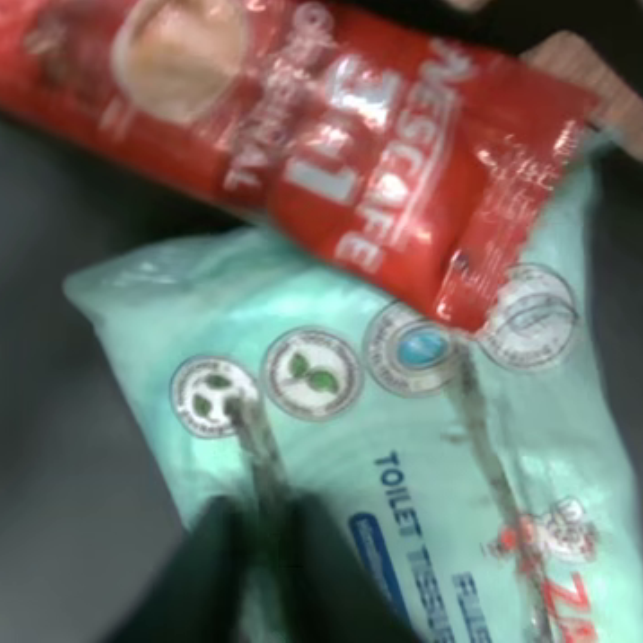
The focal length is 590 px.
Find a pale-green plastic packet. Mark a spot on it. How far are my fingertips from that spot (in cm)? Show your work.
Where the fingertips would meet: pixel (263, 527), depth ~ 9.5 cm
Pale-green plastic packet: pixel (440, 428), depth ~ 8.2 cm
Forward = object depth - fingertip depth = 8.2 - 9.5 = -1.3 cm
Right of the fingertips ~ 2.5 cm
Down from the fingertips ~ -1.9 cm
Total distance = sqrt(forward**2 + right**2 + down**2) = sqrt((-1.3)**2 + 2.5**2 + (-1.9)**2) = 3.4 cm
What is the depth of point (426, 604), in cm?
8.8
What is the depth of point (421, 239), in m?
0.072
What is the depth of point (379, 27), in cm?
7.0
